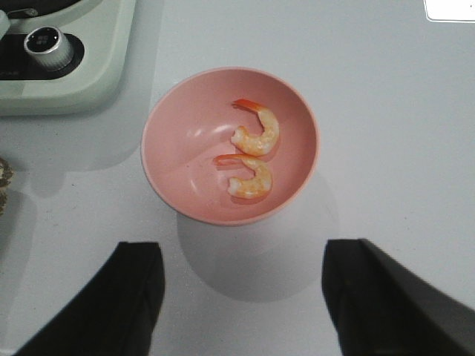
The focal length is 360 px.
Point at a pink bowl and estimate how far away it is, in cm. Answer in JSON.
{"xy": [194, 122], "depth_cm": 32.2}
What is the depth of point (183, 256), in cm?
30.1
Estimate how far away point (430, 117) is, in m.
0.342
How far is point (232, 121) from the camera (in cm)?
33.1
